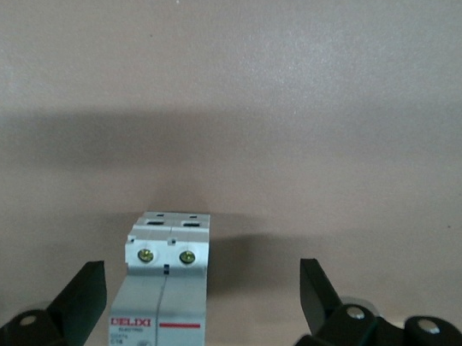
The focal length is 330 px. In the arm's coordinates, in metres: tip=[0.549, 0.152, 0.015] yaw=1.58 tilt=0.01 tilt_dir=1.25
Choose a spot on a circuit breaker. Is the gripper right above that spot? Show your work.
Circuit breaker: pixel (166, 281)
Spot straight below the gripper: (202, 266)
Gap right in the picture ≈ -0.014 m
Gap up in the picture ≈ 0.005 m (measured parallel to the ground, though from here the point appears below the landing spot)
Picture right, in the arm's axes = (cos(yaw), sin(yaw)) = (cos(1.58), sin(1.58)) = (-0.009, 1.000)
Picture up, in the arm's axes = (-sin(yaw), cos(yaw)) = (-1.000, -0.009)
Move = gap right × picture right + gap up × picture up = -0.014 × (-0.009, 1.000) + 0.005 × (-1.000, -0.009) = (-0.005, -0.014) m
Goal = tip + move = (0.549, 0.152) + (-0.005, -0.014) = (0.544, 0.138) m
Distance to move = √((-0.005)² + (-0.014)²) = 0.015 m
Lined up (within 0.02 m)? 0.015 < 0.02, so yes
